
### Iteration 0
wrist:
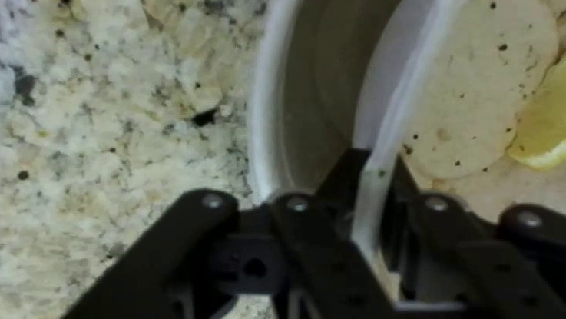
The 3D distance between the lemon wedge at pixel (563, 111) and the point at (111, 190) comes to 19.2 cm.
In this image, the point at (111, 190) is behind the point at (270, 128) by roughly 3.7 cm.

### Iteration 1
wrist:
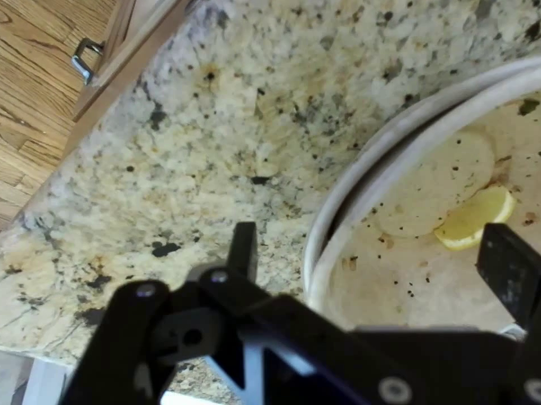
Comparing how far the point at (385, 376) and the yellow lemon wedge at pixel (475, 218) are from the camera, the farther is the yellow lemon wedge at pixel (475, 218).
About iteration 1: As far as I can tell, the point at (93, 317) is 29.5 cm from the camera.
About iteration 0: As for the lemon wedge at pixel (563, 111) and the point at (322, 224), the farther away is the lemon wedge at pixel (563, 111).
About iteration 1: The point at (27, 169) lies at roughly 124.7 cm from the camera.
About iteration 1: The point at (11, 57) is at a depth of 105.5 cm.
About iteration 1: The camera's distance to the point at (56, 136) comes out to 120.4 cm.
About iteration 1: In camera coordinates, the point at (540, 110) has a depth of 21.3 cm.
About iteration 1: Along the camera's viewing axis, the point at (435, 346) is 8.9 cm out.
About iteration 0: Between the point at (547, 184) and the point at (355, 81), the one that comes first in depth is the point at (355, 81).
